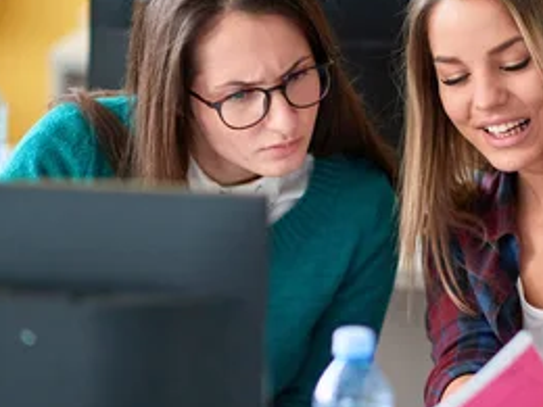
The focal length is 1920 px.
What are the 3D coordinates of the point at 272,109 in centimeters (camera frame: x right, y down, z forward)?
(0, -10, 208)

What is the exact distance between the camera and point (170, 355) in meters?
1.48

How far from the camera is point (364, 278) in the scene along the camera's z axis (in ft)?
7.49

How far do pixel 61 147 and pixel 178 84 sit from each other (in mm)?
171

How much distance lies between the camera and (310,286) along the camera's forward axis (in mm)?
2239

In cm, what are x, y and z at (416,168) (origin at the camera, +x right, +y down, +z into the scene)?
(16, -4, 217)

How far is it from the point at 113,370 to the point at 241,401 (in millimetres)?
103

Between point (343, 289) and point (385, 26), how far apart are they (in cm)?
47

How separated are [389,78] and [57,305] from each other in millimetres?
1229

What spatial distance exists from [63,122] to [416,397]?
26.2 inches

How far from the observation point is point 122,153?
7.22 ft

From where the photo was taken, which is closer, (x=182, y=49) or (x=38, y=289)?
(x=38, y=289)

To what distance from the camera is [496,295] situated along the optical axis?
2155 mm

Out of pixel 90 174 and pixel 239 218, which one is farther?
pixel 90 174

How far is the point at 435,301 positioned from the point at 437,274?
4 centimetres

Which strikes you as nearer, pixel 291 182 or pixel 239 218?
pixel 239 218

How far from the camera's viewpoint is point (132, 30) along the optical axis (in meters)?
2.22

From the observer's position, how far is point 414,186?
217 cm

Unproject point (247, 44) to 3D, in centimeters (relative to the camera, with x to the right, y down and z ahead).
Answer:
(-3, -17, 209)

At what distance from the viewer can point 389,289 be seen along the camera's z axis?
90.8 inches

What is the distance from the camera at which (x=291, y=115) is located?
209cm
